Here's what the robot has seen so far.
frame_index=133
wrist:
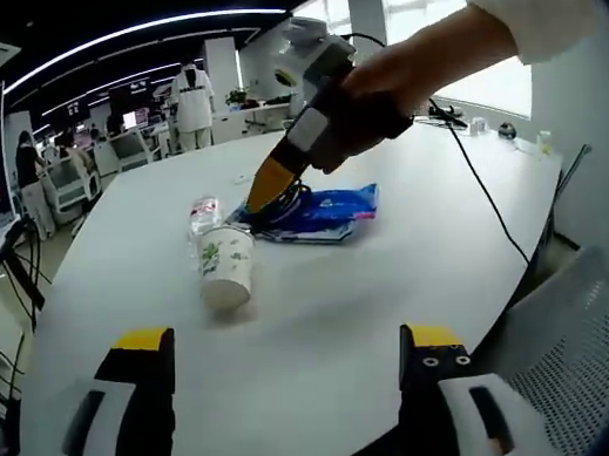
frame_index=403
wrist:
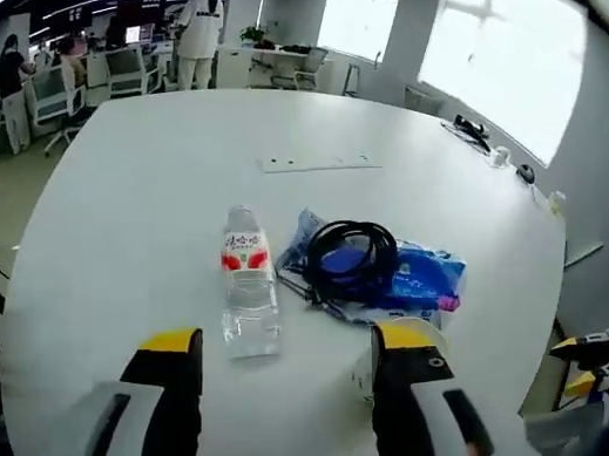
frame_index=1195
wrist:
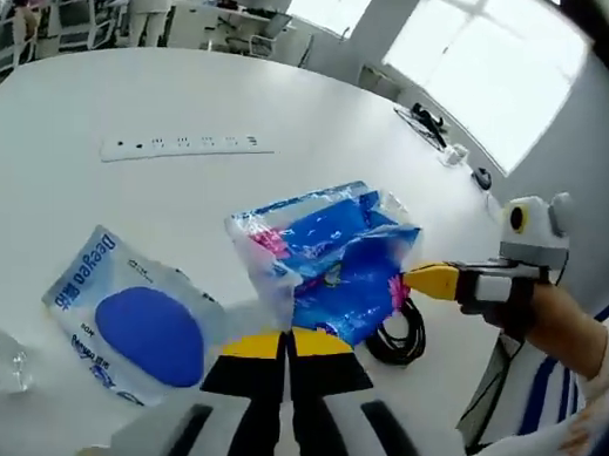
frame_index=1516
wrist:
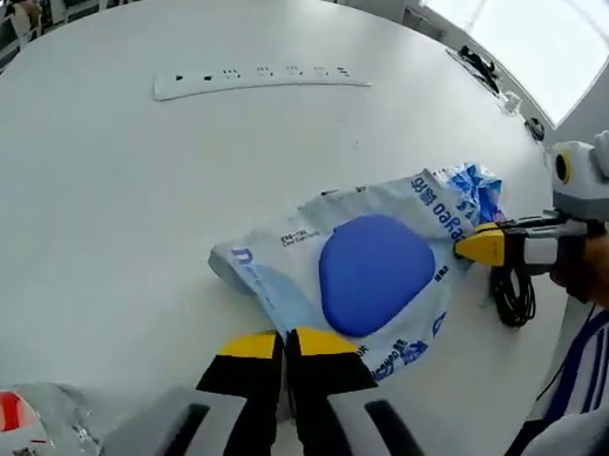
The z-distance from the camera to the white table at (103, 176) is 14.6 cm.
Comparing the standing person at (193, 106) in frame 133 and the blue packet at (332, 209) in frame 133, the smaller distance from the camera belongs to the blue packet.
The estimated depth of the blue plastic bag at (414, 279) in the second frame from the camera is 28.9 cm.
